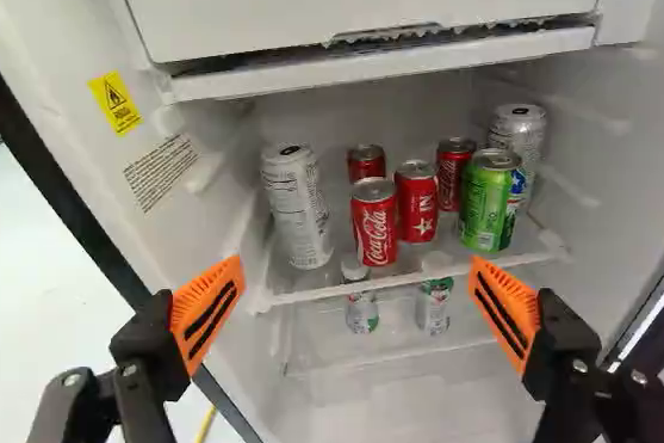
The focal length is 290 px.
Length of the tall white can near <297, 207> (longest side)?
approx. 15.5cm

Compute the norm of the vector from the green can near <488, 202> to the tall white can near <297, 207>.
approx. 21.2cm

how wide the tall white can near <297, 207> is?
approx. 5.9cm

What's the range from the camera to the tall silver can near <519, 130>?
approx. 32.9cm

